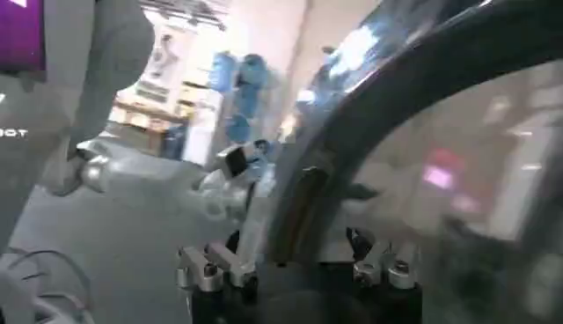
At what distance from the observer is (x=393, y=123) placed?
0.205 meters

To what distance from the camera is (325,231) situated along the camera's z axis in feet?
0.672
